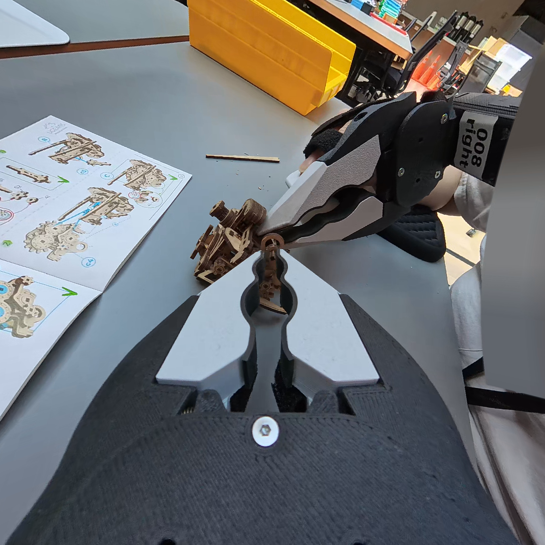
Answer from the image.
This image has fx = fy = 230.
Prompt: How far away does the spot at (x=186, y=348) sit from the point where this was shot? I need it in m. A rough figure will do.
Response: 0.07 m.

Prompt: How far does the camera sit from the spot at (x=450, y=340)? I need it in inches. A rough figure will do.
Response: 10 in.

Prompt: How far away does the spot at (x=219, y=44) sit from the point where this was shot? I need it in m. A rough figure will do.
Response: 0.42 m.

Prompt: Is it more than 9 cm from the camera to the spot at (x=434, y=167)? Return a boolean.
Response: True

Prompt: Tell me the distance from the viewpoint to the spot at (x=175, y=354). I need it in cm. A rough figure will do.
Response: 7 cm.

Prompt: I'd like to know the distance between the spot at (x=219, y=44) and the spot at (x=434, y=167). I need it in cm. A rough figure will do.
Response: 47 cm.

